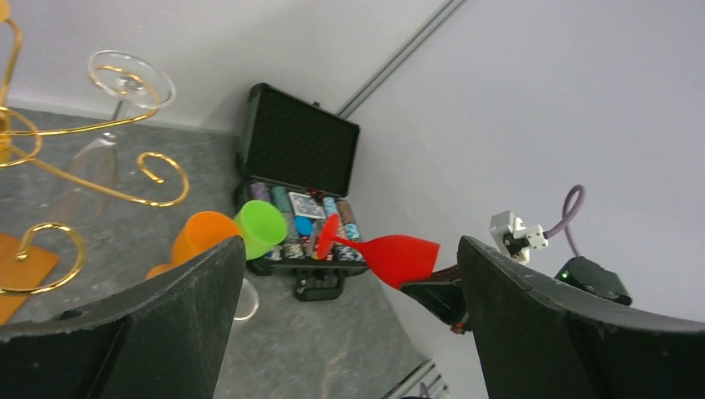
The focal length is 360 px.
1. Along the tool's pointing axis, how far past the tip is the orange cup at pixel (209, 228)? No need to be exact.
~23 cm
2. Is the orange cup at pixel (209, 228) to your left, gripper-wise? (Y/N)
Y
